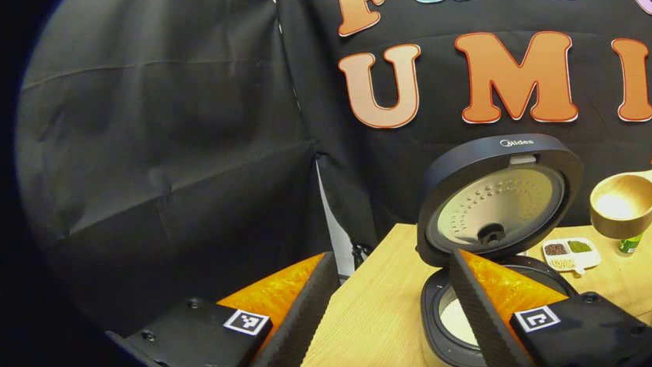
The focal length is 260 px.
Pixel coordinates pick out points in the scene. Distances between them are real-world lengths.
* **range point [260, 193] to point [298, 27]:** 83 cm
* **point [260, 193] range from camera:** 88 cm
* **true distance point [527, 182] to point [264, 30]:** 113 cm
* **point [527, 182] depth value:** 23 cm
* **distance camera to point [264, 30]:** 88 cm
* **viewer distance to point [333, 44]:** 87 cm
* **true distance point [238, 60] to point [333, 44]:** 39 cm
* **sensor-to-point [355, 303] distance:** 52 cm
